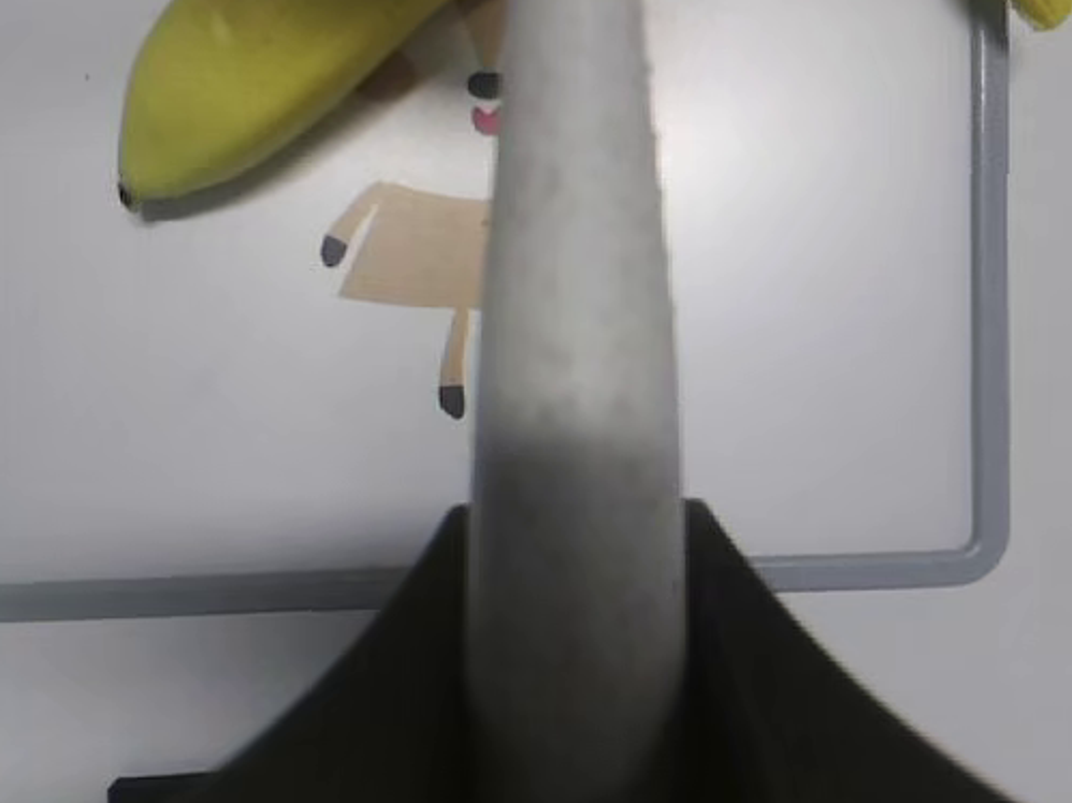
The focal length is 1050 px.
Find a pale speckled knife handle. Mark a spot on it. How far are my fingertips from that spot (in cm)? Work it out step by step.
Where the fingertips would meet: pixel (580, 595), depth ≈ 12.1 cm
Pale speckled knife handle: pixel (574, 606), depth ≈ 8.1 cm
Forward = object depth - fingertip depth = 8.1 - 12.1 = -4.0 cm
Right of the fingertips ≈ 0.0 cm
Down from the fingertips ≈ -0.8 cm
Total distance = √(forward² + right² + down²) = √((-4.0)² + 0.0² + (-0.8)²) = 4.1 cm
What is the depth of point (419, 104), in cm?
21.2
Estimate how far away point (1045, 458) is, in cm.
22.8
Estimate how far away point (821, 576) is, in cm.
22.3
